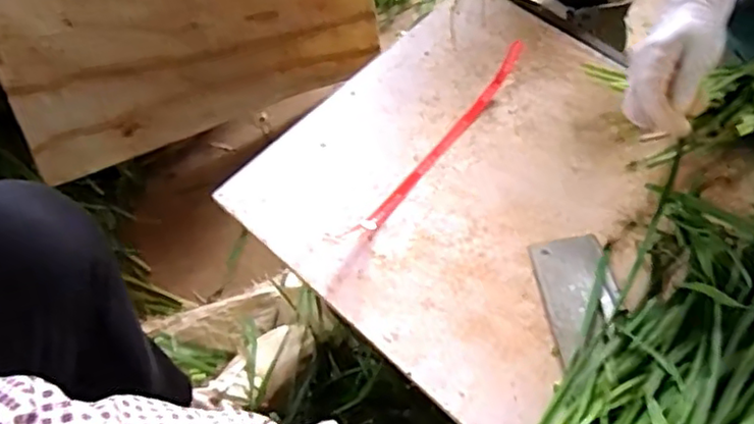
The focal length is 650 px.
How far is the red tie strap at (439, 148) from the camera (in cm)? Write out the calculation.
Opposite edges: (524, 47), (365, 232)
Real size ~ 22.8 cm
Size in the image = sqrt((524 - 365)**2 + (232 - 47)**2) = 244 px
Distance from the camera = focal length * real size / size in the image = 650 * 22.8 / 244 = 60.7 cm
